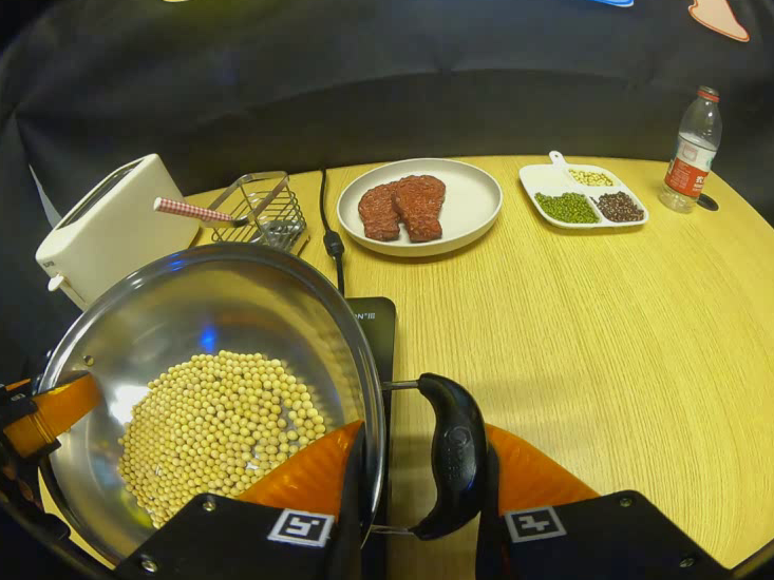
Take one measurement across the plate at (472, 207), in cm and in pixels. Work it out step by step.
True size ≈ 20.3 cm
Opposite edges: (337, 207), (499, 207)
Size in the image = 499 − 337 = 162 px
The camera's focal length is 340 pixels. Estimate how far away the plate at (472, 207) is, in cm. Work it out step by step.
Distance = focal length × true size / size in the image = 340 × 20.3 / 162 = 42.6 cm
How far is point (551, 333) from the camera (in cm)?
28.2
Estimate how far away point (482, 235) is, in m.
0.382
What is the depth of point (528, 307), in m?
0.305
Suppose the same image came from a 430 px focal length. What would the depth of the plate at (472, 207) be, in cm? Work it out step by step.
Distance = focal length × true size / size in the image = 430 × 20.3 / 162 = 53.9 cm
